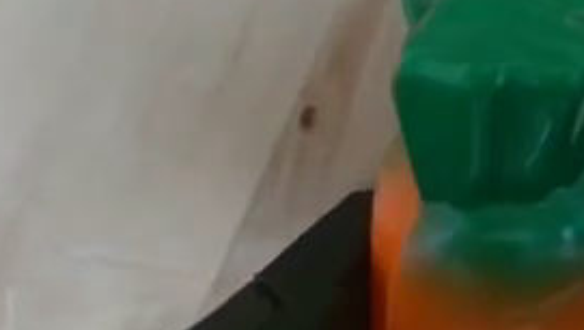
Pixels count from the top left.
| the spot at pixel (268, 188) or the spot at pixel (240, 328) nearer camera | the spot at pixel (240, 328) |
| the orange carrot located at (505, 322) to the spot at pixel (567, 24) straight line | 30 mm |
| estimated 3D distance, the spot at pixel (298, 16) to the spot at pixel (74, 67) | 34 mm |
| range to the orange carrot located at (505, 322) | 67 mm |
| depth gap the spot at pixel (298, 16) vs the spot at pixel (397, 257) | 26 mm |
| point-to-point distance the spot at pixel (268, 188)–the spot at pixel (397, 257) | 40 mm |
